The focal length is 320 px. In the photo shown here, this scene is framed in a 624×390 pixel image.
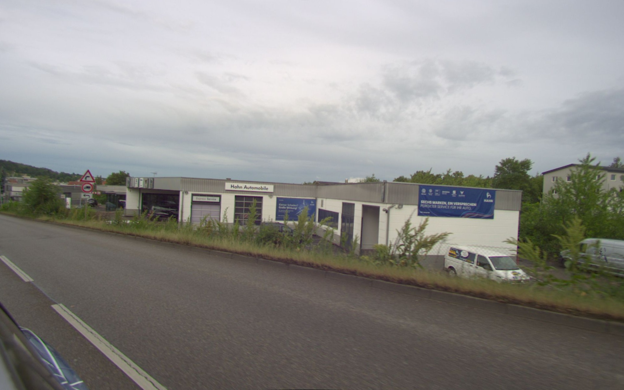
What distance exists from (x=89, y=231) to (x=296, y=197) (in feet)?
76.6

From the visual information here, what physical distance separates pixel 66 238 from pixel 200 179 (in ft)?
70.6

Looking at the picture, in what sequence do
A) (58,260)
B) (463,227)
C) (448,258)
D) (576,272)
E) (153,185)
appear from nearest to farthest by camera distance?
(58,260) → (448,258) → (463,227) → (576,272) → (153,185)

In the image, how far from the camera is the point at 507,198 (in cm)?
2274

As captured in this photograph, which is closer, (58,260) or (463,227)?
(58,260)

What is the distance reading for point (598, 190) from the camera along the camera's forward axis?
27.2 meters

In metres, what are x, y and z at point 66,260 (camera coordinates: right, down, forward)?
(-5.95, 1.61, 8.01)

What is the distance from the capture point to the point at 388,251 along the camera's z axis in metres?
20.7

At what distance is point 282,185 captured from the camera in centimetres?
3655

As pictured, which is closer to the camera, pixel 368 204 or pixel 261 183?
pixel 368 204

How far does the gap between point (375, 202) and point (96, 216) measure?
1832 centimetres

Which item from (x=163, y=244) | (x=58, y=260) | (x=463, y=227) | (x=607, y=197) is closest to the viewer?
(x=58, y=260)

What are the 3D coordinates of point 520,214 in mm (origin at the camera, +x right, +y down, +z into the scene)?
(15226, 1405, 23166)

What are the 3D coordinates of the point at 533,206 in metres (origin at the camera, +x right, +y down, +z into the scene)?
(22.21, 1.25, 31.81)

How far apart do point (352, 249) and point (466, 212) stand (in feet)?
29.0

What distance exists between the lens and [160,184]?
3841 centimetres

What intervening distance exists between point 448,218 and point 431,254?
106 inches

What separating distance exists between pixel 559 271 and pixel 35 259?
30.4 metres

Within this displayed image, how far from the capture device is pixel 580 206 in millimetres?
28309

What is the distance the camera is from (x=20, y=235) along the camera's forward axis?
46.9 feet

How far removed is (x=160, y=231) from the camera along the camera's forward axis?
43.2 ft

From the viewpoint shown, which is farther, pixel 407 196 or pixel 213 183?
pixel 213 183

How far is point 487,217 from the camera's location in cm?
2240
